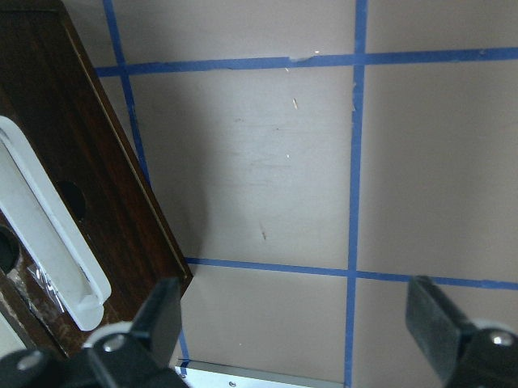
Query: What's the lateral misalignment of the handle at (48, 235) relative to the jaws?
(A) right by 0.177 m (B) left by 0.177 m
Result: (B) left by 0.177 m
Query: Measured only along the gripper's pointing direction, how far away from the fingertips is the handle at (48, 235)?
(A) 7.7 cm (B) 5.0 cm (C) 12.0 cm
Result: (C) 12.0 cm
